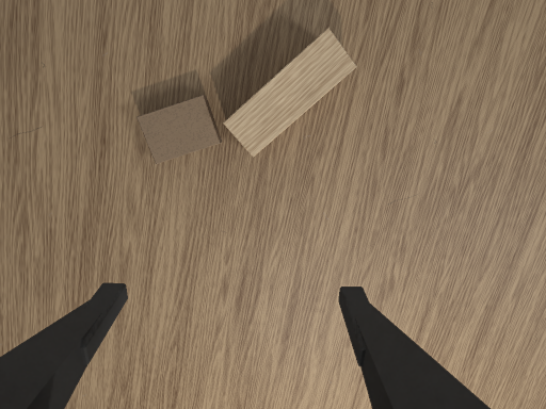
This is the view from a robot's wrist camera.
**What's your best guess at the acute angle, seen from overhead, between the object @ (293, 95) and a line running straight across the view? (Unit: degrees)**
41

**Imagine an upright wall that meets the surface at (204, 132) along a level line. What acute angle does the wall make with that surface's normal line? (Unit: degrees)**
0

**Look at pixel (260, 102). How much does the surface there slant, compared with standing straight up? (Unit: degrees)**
90

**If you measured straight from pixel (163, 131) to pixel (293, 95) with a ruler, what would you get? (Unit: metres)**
0.12

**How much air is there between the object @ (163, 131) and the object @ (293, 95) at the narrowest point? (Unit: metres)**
0.01

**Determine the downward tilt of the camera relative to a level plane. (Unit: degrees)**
75

